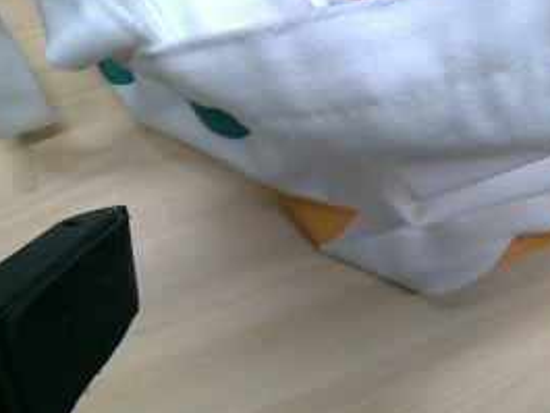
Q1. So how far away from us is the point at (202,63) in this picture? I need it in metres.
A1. Maybe 0.109 m.

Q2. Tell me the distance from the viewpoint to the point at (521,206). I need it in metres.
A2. Around 0.138 m.

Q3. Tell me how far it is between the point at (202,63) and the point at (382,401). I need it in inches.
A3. Approximately 5.1 in.

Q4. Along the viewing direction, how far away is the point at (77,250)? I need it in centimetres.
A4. Its depth is about 7.8 cm.

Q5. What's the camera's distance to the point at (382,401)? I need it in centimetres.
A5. About 16.0 cm.

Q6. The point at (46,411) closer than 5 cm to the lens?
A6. No.

